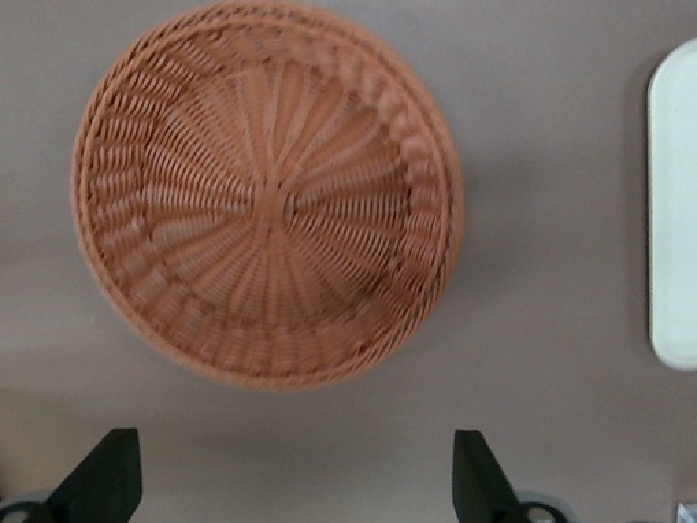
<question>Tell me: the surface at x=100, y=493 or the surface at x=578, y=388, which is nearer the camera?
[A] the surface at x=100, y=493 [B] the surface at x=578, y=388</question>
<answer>A</answer>
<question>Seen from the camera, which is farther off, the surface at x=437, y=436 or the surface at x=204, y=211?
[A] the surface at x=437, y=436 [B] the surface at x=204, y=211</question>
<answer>A</answer>
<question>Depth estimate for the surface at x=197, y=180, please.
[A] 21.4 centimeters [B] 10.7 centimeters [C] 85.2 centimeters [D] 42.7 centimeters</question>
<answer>D</answer>
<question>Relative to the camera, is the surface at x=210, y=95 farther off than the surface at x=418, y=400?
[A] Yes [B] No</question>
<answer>B</answer>
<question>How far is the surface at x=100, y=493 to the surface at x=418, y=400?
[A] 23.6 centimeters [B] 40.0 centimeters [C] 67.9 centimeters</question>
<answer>B</answer>
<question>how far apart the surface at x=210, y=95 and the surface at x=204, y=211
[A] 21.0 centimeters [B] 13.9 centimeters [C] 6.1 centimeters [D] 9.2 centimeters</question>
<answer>D</answer>
